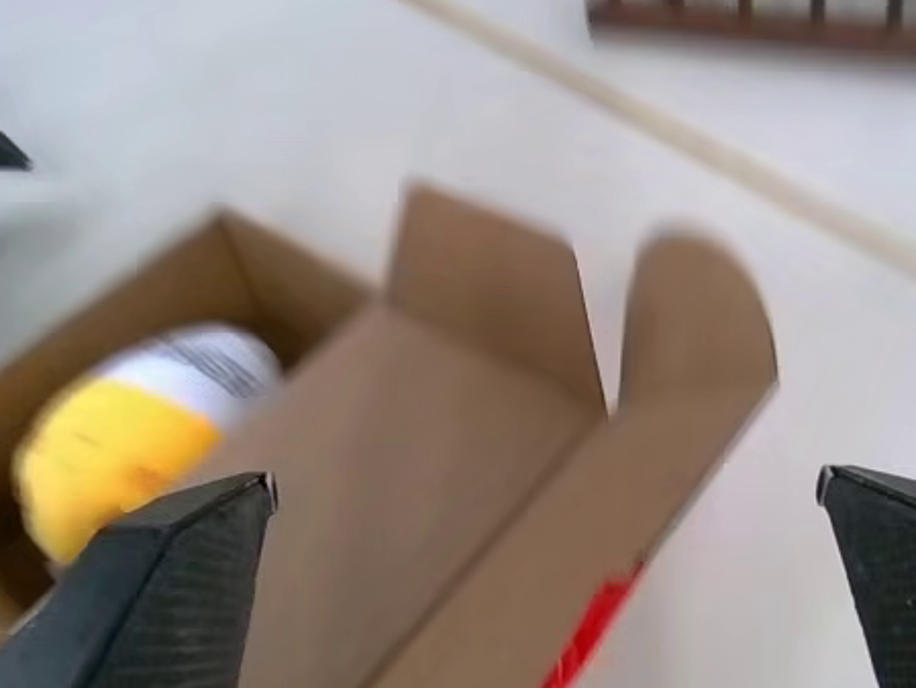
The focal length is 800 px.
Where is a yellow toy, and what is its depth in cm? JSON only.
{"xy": [135, 421], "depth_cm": 23.6}
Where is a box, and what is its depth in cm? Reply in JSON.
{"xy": [472, 513], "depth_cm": 23.3}
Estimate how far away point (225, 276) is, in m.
0.295
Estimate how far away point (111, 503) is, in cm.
22.9
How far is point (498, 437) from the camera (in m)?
0.248
